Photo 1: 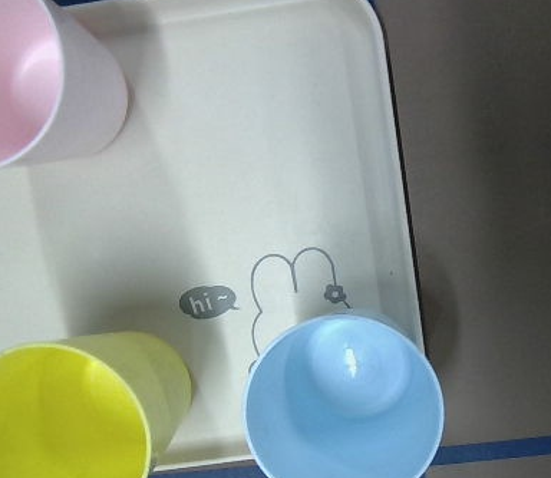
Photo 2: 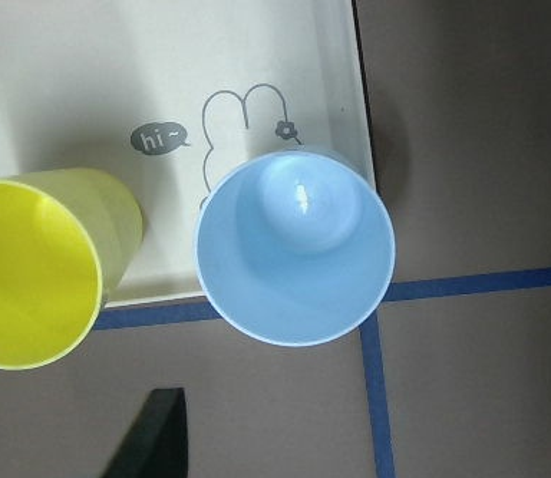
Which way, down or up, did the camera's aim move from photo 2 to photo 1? up
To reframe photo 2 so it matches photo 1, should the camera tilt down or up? up
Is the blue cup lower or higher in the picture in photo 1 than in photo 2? lower
